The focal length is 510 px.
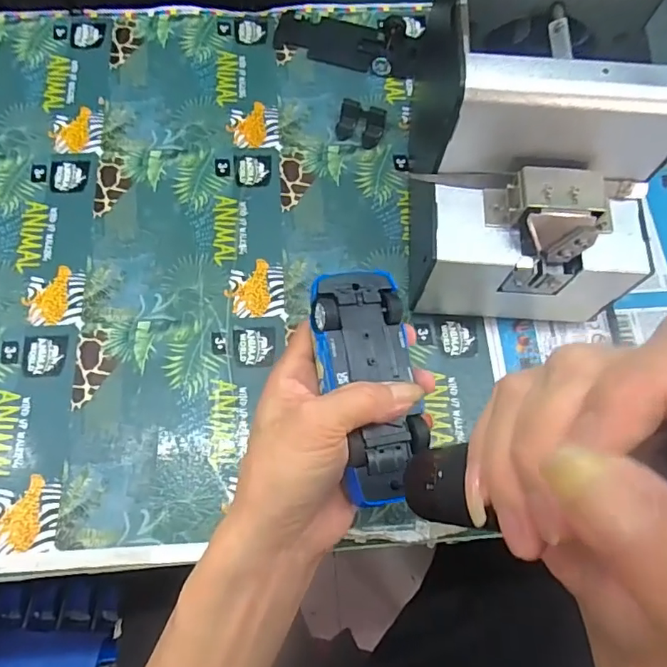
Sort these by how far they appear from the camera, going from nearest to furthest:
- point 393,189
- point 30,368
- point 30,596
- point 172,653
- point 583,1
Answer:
point 172,653, point 583,1, point 30,368, point 393,189, point 30,596

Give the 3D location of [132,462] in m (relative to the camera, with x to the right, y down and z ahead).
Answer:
(-0.129, 0.083, 0.321)

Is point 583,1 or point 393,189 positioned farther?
point 393,189

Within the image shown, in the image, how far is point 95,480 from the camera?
315 millimetres

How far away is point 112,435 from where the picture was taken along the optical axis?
0.326m

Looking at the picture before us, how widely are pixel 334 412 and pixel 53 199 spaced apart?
29.2 cm

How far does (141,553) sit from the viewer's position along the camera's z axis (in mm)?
301

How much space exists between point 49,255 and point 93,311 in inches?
2.29

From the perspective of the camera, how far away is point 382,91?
43.5cm

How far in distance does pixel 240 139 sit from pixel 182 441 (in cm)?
24.1

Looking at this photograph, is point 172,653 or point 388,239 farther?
point 388,239

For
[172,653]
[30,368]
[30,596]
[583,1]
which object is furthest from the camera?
[30,596]

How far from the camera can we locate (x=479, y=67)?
248 millimetres

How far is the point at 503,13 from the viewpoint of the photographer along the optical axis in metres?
0.295

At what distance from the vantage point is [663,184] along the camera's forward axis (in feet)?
1.341

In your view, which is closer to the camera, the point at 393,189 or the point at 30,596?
the point at 393,189

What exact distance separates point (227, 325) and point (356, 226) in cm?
12.3

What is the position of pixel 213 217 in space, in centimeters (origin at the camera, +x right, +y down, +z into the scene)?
(-9.1, -8.7, 38.4)

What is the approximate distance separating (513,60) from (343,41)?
0.244 m

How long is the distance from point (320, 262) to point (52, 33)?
318 mm

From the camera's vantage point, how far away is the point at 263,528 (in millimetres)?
245

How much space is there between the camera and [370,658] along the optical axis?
47.8 cm

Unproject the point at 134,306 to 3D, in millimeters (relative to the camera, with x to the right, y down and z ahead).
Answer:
(-140, -19, 356)
